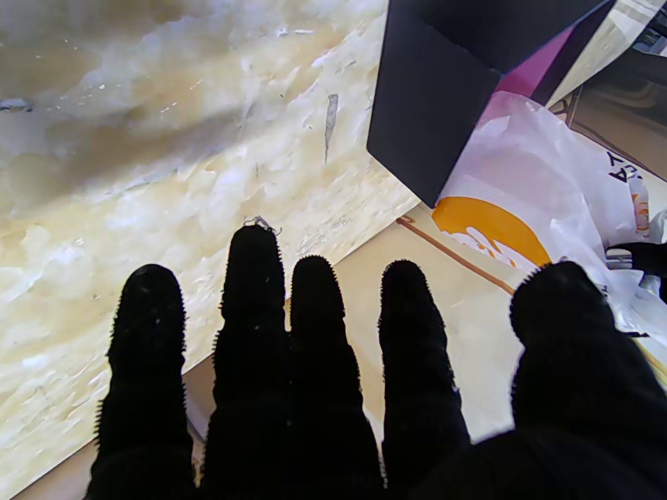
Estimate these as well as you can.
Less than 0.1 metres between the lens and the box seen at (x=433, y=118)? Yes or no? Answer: no
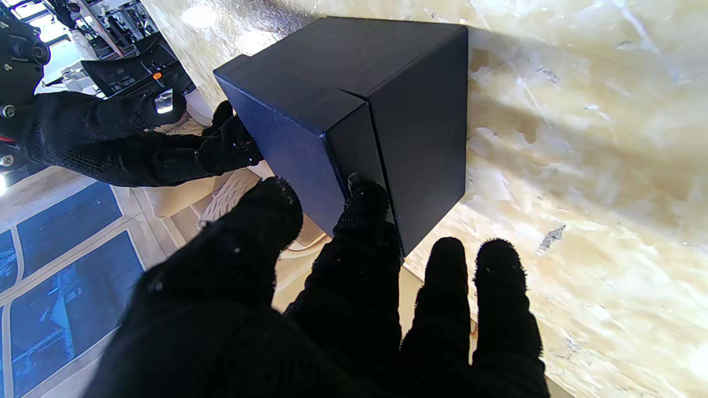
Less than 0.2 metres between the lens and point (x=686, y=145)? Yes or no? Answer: yes
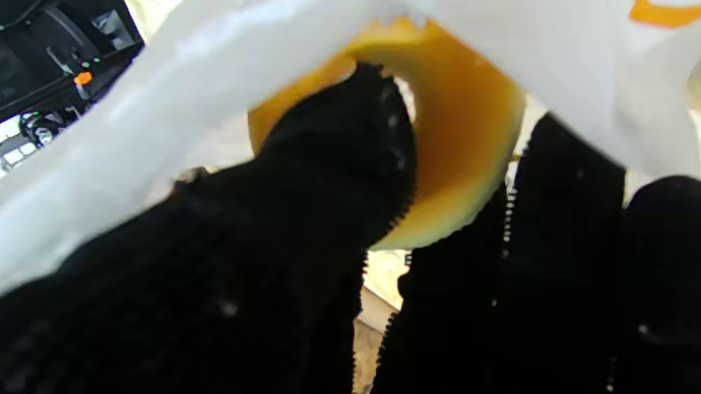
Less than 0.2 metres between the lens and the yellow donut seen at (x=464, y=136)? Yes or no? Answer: yes
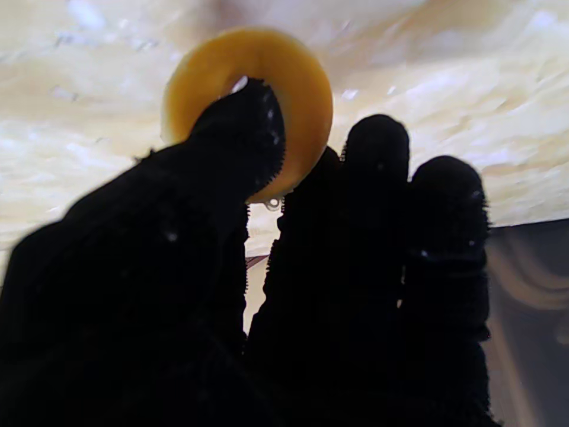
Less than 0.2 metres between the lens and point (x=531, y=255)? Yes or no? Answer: no
